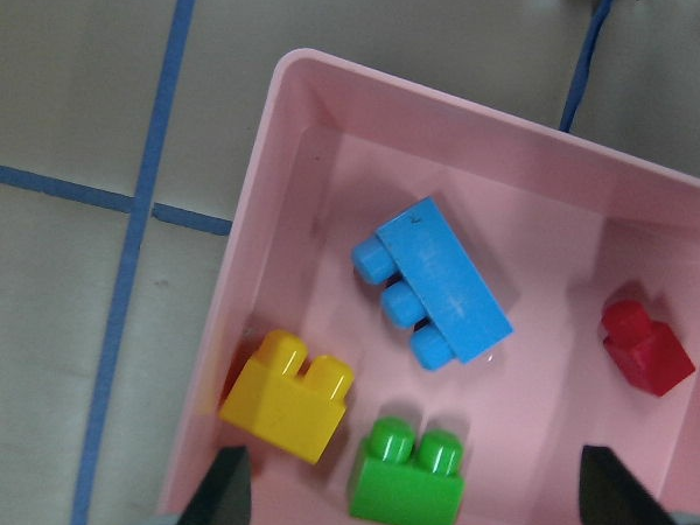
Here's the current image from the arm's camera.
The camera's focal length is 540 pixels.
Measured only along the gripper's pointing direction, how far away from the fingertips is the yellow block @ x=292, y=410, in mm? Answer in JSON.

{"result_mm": 143}

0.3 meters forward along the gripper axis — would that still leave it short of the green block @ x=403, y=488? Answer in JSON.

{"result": false}

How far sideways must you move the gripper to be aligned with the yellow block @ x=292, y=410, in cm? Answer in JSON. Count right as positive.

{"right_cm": -6.1}

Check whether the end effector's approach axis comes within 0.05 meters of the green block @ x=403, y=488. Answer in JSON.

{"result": false}

